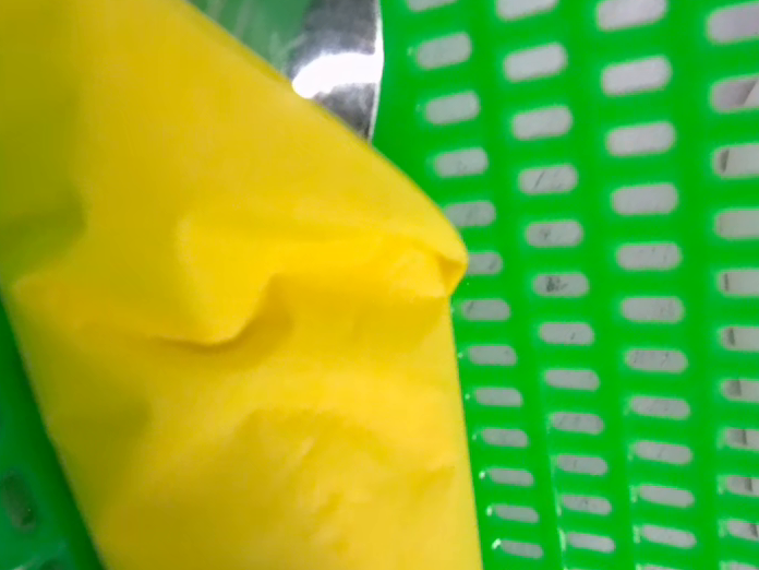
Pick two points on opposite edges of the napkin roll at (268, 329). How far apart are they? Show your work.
Real size ≈ 5.3 cm
Endpoints: (41, 410), (465, 261)
Size in the image = √((465 − 41)² + (410 − 261)²) = 449 px
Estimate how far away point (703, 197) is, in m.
0.108
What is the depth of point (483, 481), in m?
0.160
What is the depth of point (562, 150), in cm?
11.5
